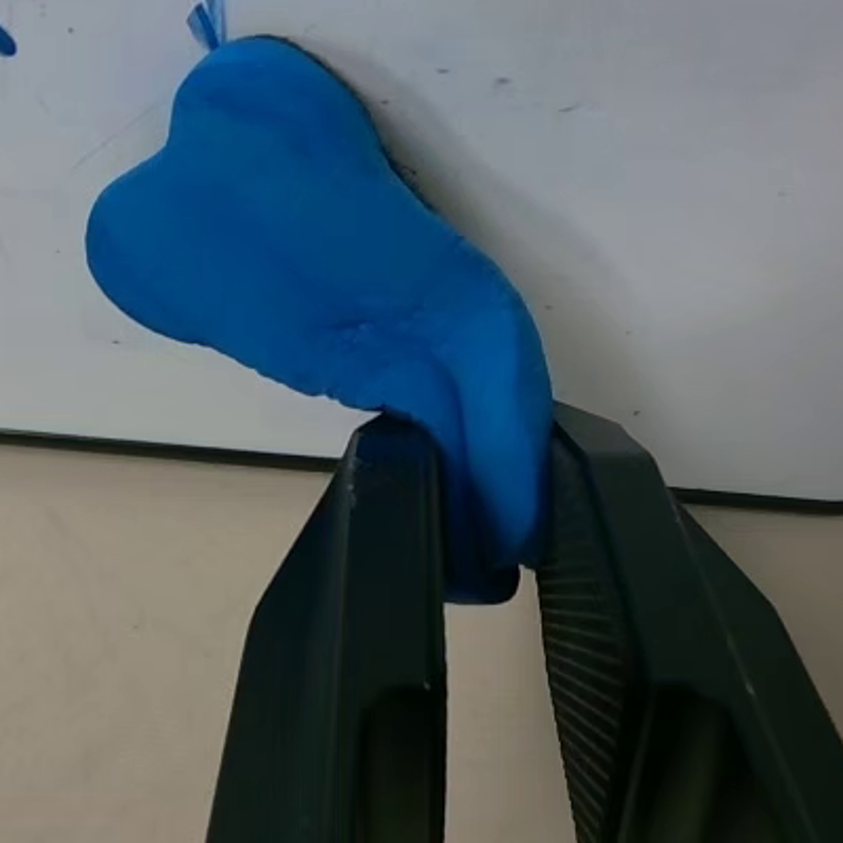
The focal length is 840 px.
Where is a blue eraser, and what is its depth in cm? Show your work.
Position in the image: (266, 241)
Edge pixels: (167, 139), (545, 469)
Size in pixels = √((545 − 167)² + (469 − 139)²) = 502 px
Real size ≈ 5.5 cm
Distance = focal length × real size ÷ size in pixels = 840 × 5.5 ÷ 502 = 9.2 cm
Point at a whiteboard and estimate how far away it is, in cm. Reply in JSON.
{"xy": [730, 83], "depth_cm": 9.6}
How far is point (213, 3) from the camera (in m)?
0.095
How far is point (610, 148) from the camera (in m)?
0.104
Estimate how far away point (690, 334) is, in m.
0.124
